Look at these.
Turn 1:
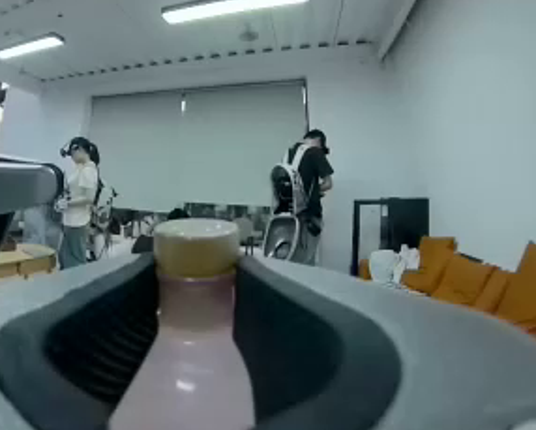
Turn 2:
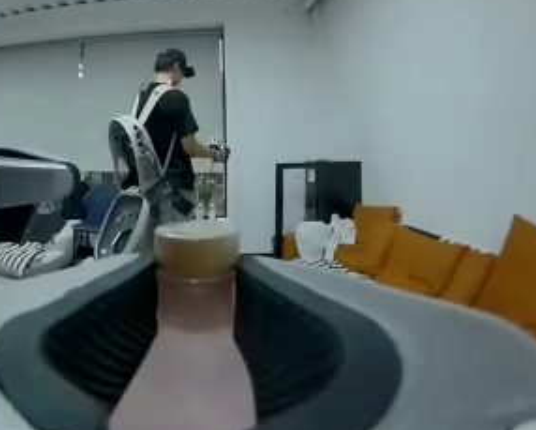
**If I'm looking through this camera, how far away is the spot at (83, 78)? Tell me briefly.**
270 cm.

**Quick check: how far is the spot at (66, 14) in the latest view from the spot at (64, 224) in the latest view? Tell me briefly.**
About 268 cm.

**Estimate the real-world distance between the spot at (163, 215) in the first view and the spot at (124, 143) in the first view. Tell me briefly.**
Around 136 cm.

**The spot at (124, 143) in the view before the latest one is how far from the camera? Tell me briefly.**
Somewhere near 410 cm.

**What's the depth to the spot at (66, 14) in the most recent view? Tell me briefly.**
About 224 cm from the camera.

